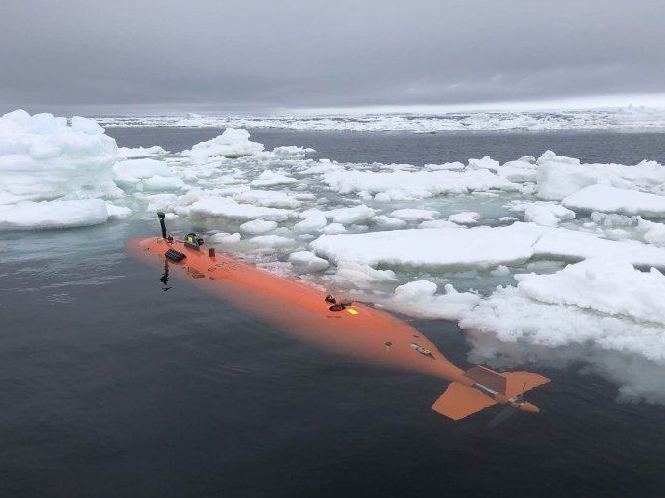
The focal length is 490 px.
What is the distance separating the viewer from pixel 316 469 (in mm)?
5781

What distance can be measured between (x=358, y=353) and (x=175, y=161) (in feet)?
115

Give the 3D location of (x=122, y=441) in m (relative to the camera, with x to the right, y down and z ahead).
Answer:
(-2.70, 2.48, 6.33)

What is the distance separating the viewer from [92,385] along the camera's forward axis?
25.2ft

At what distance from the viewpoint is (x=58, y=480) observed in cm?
569

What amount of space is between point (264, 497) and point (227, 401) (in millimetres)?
2048

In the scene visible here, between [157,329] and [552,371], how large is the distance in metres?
7.18

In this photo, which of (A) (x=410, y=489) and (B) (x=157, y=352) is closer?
(A) (x=410, y=489)

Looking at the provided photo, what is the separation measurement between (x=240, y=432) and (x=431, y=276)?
7.00 meters

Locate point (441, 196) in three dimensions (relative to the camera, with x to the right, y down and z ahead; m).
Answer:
(5.21, -2.51, 23.59)

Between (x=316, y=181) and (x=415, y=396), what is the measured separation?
2296cm

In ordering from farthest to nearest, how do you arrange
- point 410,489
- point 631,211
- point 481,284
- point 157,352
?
point 631,211, point 481,284, point 157,352, point 410,489

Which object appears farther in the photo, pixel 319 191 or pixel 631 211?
pixel 319 191

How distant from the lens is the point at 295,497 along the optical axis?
17.6 feet

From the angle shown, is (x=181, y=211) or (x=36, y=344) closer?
(x=36, y=344)

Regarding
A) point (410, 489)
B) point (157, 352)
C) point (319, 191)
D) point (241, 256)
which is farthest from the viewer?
point (319, 191)

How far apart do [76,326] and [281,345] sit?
169 inches

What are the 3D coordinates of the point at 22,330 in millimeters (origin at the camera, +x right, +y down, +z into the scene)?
(-6090, 1596, 9691)

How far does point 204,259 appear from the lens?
13116 mm

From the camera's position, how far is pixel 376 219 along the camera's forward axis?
18083 millimetres

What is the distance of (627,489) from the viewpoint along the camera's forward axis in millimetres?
5461

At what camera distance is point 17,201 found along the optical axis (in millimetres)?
20064

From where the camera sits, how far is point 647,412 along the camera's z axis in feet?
22.2
